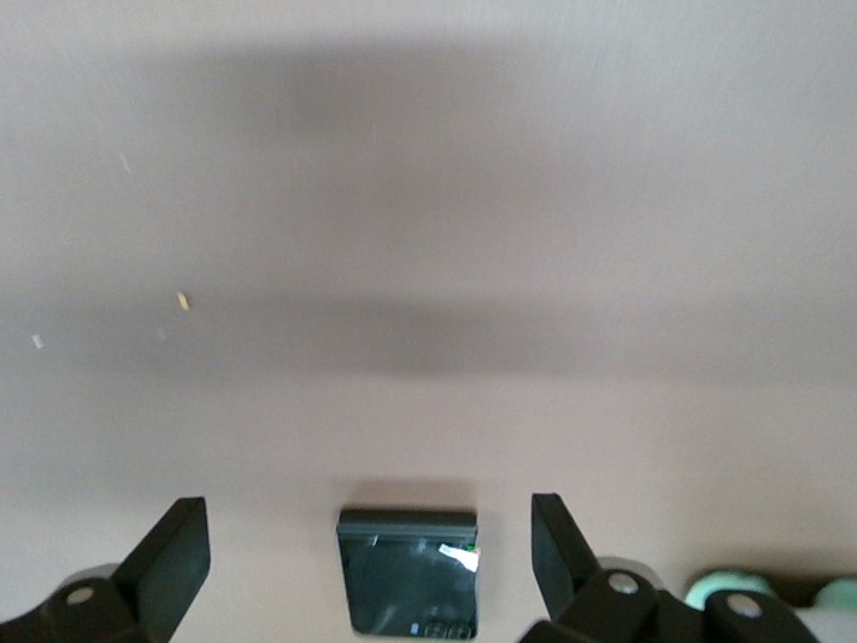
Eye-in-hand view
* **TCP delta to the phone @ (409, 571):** 1.3 cm to the right / 9.4 cm down / 11.3 cm forward.
